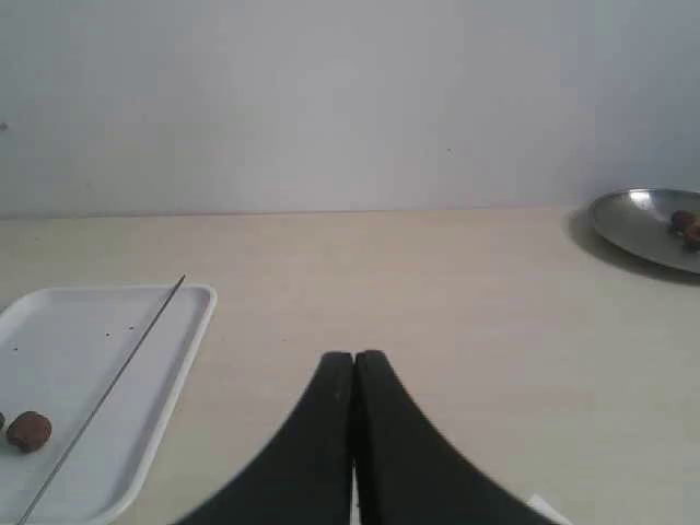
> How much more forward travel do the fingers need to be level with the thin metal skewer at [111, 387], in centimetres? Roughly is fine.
26 centimetres
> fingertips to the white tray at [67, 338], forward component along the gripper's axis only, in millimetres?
318 millimetres
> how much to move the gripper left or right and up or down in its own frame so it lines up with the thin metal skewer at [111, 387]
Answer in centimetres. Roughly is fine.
left: 18 centimetres, down: 18 centimetres
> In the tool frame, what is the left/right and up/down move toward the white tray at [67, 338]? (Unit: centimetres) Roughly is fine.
left: 24 centimetres, down: 17 centimetres
